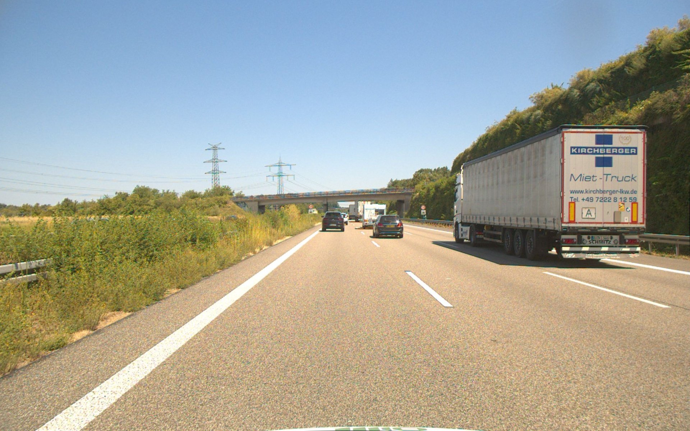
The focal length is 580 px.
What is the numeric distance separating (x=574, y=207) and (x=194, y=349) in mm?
12755

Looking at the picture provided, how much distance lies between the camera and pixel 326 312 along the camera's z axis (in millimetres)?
9047

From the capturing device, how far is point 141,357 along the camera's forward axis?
19.8 feet

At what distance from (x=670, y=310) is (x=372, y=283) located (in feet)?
18.9

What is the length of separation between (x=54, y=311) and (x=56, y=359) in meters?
1.67

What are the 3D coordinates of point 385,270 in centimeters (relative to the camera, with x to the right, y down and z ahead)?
(94, 151, 1580)

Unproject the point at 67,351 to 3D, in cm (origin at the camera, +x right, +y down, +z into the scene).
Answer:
(-311, 147, 638)

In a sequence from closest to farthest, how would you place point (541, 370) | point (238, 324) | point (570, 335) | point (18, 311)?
point (541, 370) → point (18, 311) → point (570, 335) → point (238, 324)

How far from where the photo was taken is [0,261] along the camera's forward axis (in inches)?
322

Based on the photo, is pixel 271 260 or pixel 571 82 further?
pixel 571 82

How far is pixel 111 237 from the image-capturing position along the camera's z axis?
11.8 meters

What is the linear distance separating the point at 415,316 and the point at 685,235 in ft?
56.9

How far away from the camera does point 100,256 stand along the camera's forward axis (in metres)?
10.4

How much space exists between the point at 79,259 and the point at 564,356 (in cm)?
753

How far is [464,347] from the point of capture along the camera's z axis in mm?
6673

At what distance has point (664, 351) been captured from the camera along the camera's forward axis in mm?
6499

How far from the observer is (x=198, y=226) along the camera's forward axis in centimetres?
1743

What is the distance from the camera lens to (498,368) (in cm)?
583

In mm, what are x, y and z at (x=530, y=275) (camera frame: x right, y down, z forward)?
(4545, 1529, 14638)

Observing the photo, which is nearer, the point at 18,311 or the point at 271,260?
the point at 18,311

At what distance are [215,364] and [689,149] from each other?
28.0 metres

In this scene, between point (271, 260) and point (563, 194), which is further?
point (271, 260)

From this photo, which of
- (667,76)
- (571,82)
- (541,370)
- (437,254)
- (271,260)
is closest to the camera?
(541,370)
